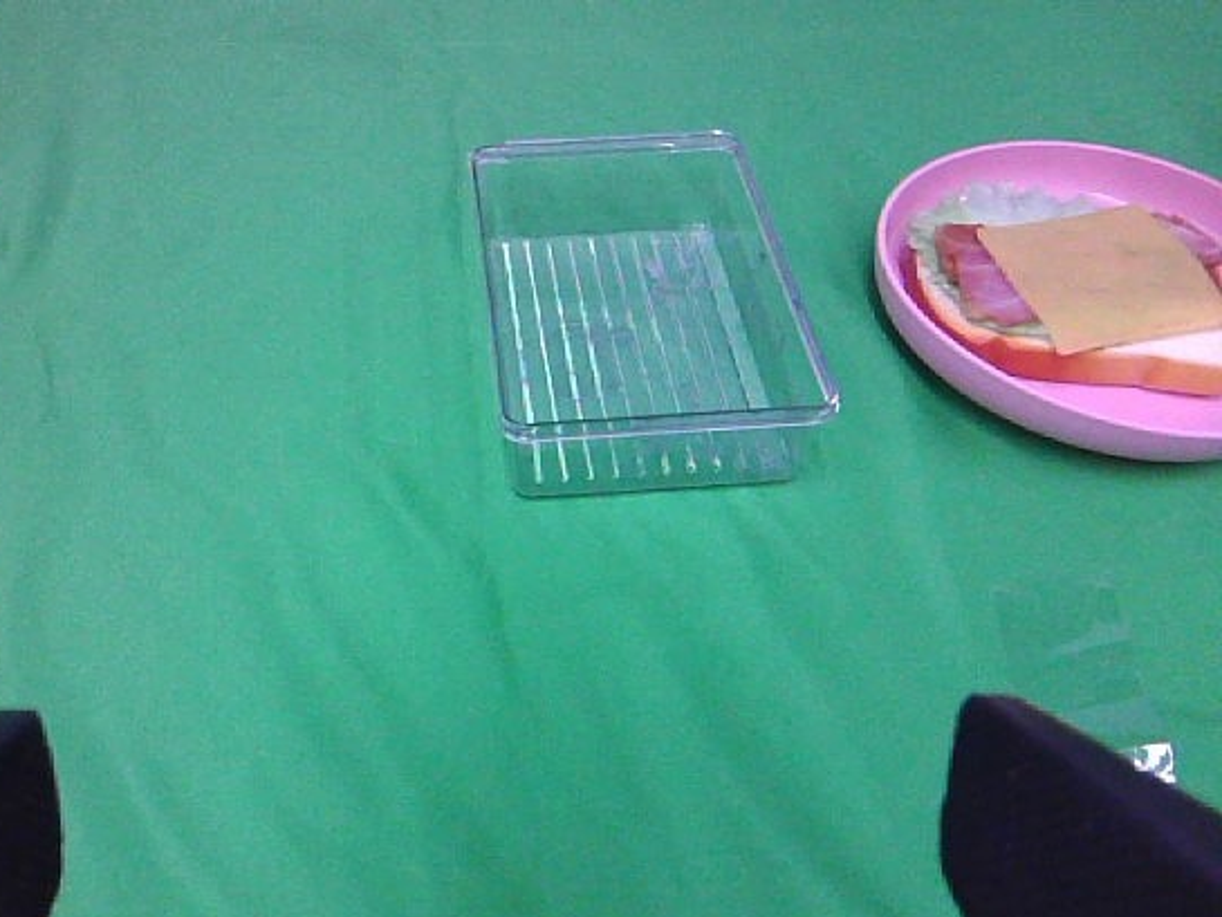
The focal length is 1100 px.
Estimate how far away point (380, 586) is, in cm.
43.2
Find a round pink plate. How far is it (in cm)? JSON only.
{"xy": [1135, 424], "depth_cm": 45.1}
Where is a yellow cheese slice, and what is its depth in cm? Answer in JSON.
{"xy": [1104, 279], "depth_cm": 50.6}
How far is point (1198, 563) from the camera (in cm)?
44.4
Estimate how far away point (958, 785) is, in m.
0.119
